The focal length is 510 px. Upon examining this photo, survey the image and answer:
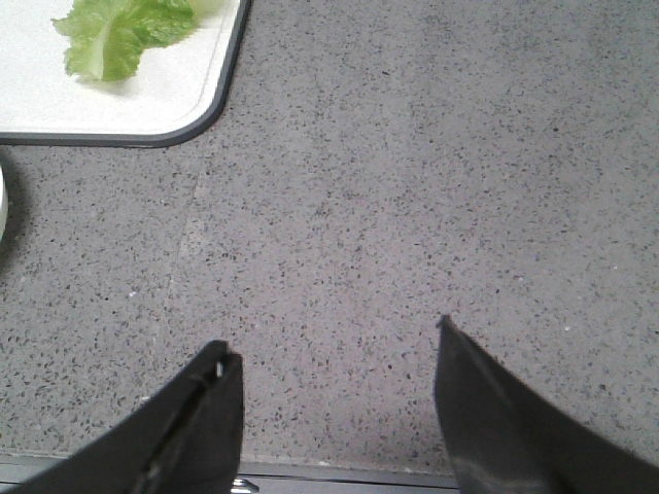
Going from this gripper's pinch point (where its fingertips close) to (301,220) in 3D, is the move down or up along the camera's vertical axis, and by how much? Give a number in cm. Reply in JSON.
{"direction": "up", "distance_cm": 4.1}

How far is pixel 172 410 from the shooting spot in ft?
0.273

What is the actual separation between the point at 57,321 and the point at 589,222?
31.0 centimetres

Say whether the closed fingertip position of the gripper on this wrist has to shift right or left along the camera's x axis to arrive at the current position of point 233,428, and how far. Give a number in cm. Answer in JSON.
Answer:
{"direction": "left", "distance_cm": 2.2}

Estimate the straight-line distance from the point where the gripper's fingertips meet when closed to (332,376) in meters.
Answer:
0.150

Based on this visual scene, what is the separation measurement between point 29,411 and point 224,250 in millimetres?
129

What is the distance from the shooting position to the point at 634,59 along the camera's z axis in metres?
0.370

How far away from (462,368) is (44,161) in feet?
1.138

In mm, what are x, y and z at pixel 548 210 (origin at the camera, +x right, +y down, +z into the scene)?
(133, -15, 306)

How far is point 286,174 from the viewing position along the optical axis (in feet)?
1.092

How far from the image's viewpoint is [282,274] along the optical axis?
0.294 m

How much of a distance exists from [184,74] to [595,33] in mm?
311

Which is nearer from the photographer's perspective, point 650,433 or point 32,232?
point 650,433

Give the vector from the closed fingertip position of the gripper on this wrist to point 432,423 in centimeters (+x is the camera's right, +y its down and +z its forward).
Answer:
(4.8, 5.9, 12.9)

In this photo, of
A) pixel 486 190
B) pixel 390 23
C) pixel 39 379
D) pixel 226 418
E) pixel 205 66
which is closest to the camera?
pixel 226 418

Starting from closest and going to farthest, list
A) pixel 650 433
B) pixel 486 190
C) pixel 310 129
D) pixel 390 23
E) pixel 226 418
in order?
pixel 226 418, pixel 650 433, pixel 486 190, pixel 310 129, pixel 390 23

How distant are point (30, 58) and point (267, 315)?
11.75 inches

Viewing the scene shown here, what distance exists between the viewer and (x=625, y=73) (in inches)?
14.29

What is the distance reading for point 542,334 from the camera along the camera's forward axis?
0.871ft

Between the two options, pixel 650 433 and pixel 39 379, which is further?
pixel 39 379

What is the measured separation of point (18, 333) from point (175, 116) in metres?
0.169

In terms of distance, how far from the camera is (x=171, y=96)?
369 mm

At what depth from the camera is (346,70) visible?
0.383 meters

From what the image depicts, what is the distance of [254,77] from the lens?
385 millimetres

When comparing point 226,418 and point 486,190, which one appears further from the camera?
point 486,190

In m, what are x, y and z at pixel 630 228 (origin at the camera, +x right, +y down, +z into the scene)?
(0.176, -0.004, 0.296)

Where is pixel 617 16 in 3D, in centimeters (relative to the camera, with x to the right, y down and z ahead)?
(22.6, -16.9, 39.7)
